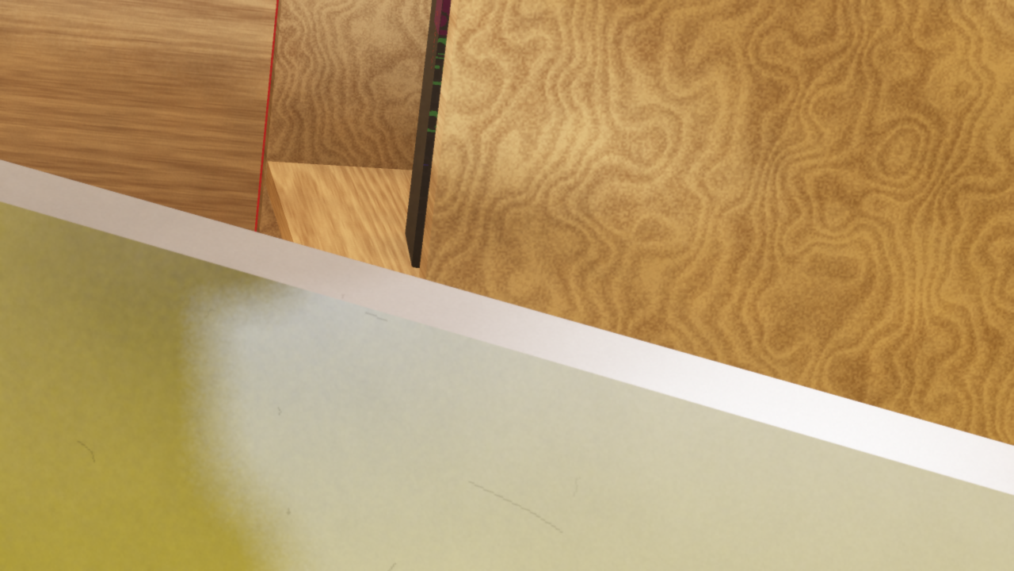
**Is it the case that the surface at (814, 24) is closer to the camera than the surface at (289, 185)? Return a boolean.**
True

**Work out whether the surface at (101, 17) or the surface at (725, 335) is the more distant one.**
The surface at (101, 17)

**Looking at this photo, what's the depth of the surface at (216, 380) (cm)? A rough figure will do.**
Roughly 48 cm

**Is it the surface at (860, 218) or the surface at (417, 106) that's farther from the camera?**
The surface at (417, 106)

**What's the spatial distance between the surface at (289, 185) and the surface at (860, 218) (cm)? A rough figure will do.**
Roughly 37 cm

